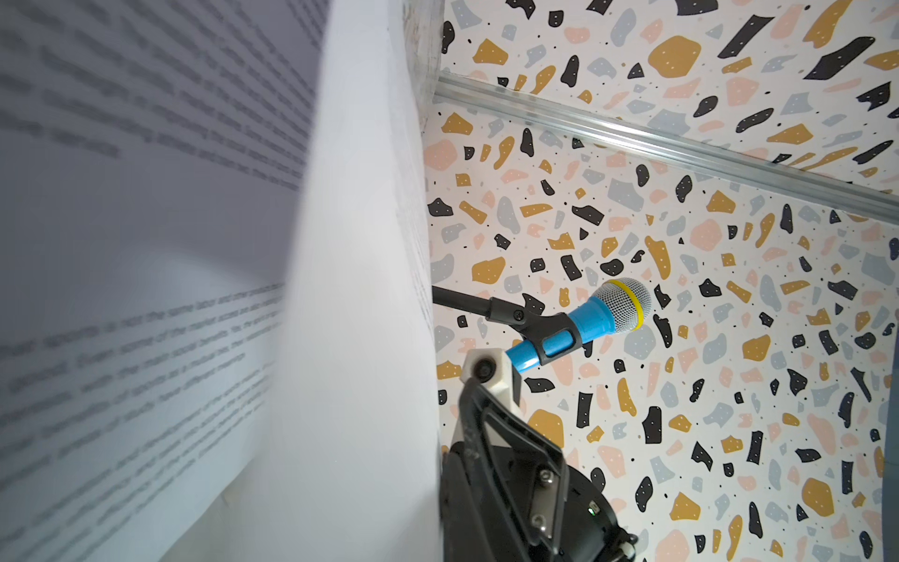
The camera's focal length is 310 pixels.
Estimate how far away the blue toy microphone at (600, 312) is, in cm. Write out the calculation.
Real size ≈ 13.3 cm
Edges: (518, 344), (650, 294)
Size in pixels = √((650 - 518)² + (344 - 294)²) = 141 px
Distance from the camera = focal length × real size / size in pixels = 310 × 13.3 / 141 = 29.2 cm
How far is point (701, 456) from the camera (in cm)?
52.6
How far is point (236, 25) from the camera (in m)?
0.089
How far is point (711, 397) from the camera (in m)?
0.541
